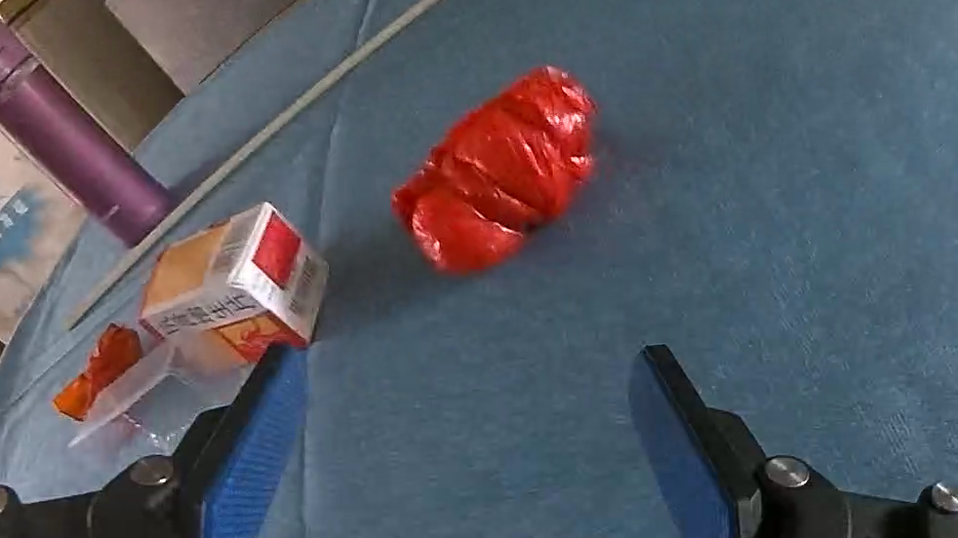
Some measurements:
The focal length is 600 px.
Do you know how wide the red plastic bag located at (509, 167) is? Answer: 0.046 metres
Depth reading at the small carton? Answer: 0.226 metres
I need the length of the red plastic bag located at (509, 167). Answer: 0.081 metres
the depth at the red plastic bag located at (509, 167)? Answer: 0.202 metres
